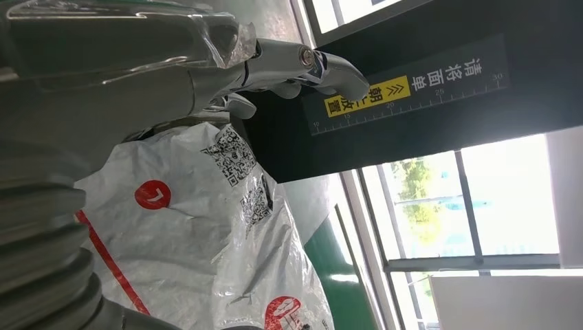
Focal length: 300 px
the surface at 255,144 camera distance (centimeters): 40.9
